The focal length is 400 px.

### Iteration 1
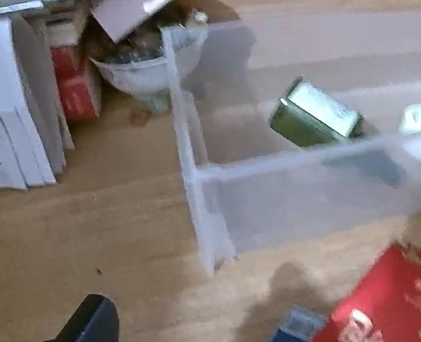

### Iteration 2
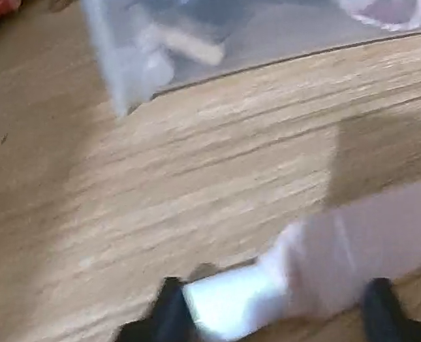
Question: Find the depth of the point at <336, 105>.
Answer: It's about 7.1in away.

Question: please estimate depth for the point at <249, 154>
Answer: Its depth is about 6.6in.

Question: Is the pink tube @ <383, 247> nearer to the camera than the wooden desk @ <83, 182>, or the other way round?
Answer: The pink tube is closest.

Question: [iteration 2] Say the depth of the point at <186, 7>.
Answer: 6.4in.

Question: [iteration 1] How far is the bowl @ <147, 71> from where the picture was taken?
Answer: Somewhere near 12.2in.

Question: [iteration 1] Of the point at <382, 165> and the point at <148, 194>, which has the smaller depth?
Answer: The point at <382, 165>, it seems.

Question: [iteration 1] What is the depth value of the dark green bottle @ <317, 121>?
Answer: Estimated at 9.6in.

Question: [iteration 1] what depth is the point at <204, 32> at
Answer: 11.4in, roughly.

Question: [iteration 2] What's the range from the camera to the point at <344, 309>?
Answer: It's about 4.6in away.

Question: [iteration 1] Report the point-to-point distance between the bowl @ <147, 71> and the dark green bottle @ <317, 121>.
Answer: Looks like 5.6in.

